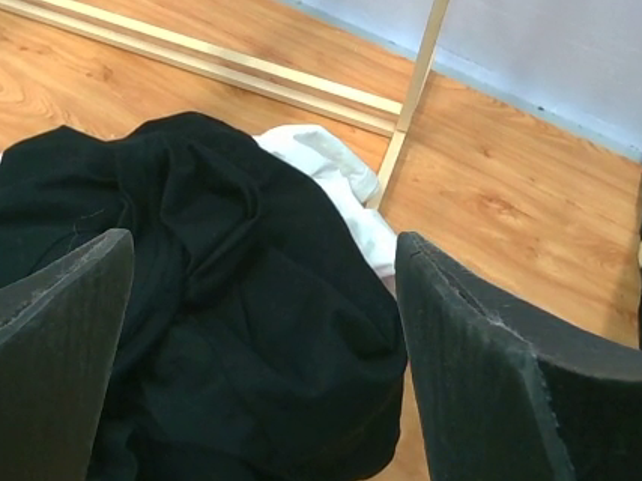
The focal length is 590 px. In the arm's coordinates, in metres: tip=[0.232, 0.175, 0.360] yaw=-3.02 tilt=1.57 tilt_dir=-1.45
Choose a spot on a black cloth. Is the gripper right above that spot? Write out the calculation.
Black cloth: at (256, 385)
Going straight down, the gripper lands at: (250, 434)
Error right in the image ≈ 0.001 m
Error up in the image ≈ 0.019 m
Image right, in the arm's axes = (cos(yaw), sin(yaw)) = (cos(-3.02), sin(-3.02)) = (-0.993, -0.121)
Image up, in the arm's axes = (-sin(yaw), cos(yaw)) = (0.121, -0.993)
Move = error right × image right + error up × image up = 0.001 × (-0.993, -0.121) + 0.019 × (0.121, -0.993) = (0.001, -0.019) m
New position = tip + move = (0.232, 0.175) + (0.001, -0.019) = (0.233, 0.156) m
Length of the move = √(0.001² + (-0.019)²) = 0.019 m
Lined up (within 0.02 m)? 0.019 < 0.02, so yes
